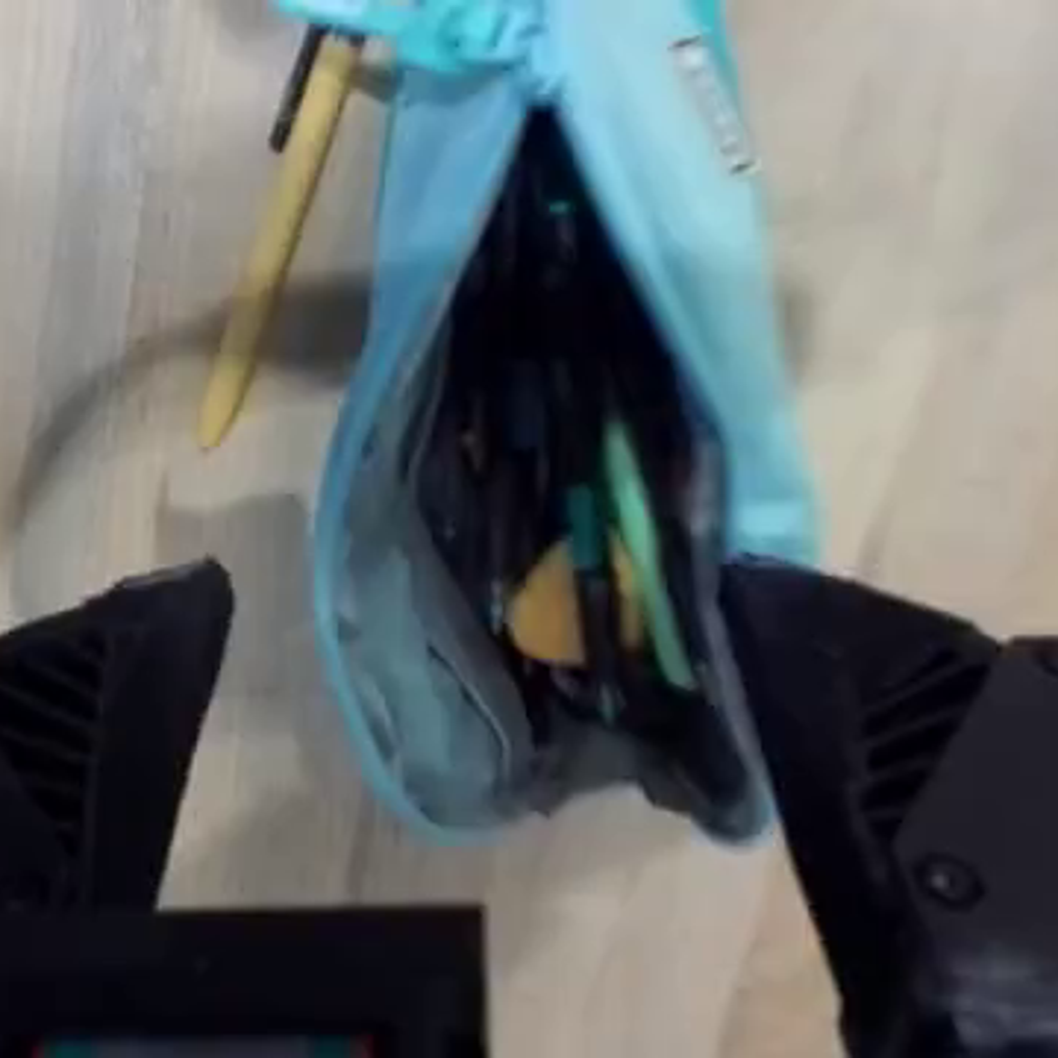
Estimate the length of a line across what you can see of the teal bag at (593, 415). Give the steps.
Real size ≈ 9.8 cm
Opposite edges: (337, 429), (789, 406)
Apparent size = √((789 - 337)² + (429 - 406)²) = 453 px
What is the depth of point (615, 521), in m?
0.28
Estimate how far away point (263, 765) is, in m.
0.34
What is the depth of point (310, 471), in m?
0.31
